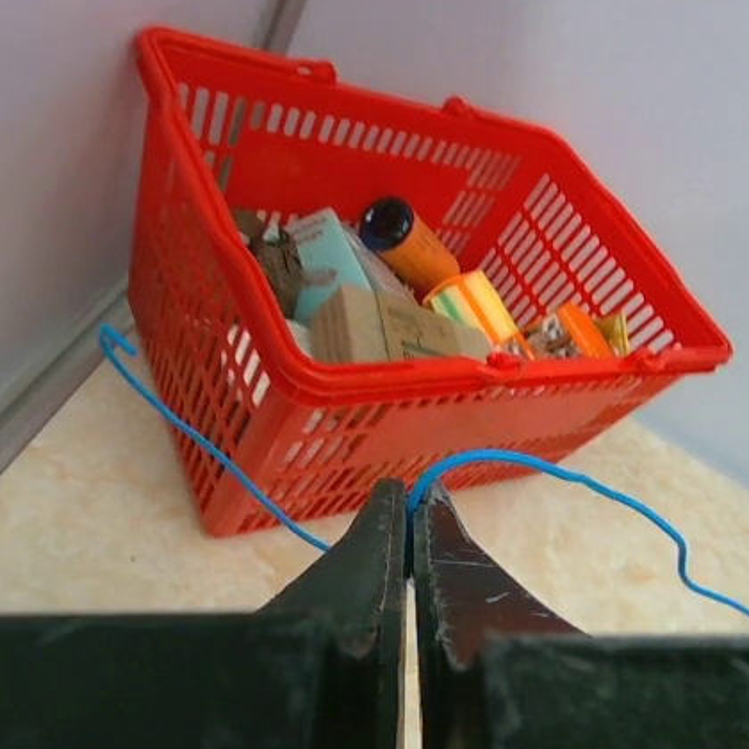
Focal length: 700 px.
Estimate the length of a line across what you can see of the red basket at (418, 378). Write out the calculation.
True span: about 47.2 cm
Edge pixels: (134, 253), (699, 372)
Apparent span = sqrt((699 - 134)^2 + (372 - 253)^2) = 577 px
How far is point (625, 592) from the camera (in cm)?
71.1
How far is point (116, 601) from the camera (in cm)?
46.6
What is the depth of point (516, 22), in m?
0.679
